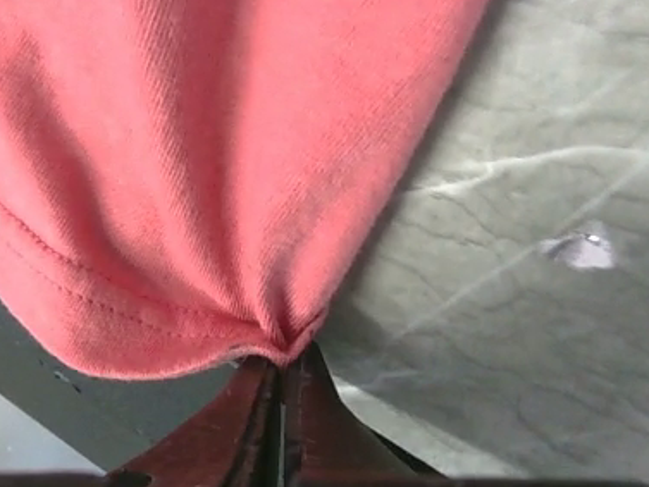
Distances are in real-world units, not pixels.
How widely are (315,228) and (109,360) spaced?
0.173ft

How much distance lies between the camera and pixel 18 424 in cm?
29.1

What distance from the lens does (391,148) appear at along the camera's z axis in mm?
100

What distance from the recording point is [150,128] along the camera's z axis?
0.11m

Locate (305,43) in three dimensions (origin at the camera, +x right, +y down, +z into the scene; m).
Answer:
(-0.003, -0.028, 0.097)

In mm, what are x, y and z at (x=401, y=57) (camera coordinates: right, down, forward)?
(10, -24, 90)

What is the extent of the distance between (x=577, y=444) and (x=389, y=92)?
0.07 m

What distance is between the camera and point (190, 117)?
10.8cm

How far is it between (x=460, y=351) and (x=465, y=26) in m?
0.06

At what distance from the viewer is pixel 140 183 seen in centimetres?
12.4

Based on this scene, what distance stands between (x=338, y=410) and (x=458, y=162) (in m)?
0.04

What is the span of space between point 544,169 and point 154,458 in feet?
0.22

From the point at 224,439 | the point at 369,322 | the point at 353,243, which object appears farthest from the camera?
the point at 369,322

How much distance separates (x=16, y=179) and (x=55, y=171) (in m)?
0.01

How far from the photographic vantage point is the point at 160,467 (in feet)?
0.25

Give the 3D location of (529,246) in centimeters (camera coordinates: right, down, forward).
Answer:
(3.2, 0.1, 10.6)

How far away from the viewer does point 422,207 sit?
4.45 inches

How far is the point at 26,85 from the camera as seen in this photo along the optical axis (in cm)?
12.5

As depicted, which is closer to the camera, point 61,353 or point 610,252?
point 610,252

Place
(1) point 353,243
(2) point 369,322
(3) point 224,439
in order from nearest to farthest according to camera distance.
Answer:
(3) point 224,439 → (1) point 353,243 → (2) point 369,322

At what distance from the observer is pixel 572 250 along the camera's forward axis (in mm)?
102

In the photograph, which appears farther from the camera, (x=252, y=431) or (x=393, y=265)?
(x=393, y=265)

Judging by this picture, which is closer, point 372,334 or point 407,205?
point 407,205
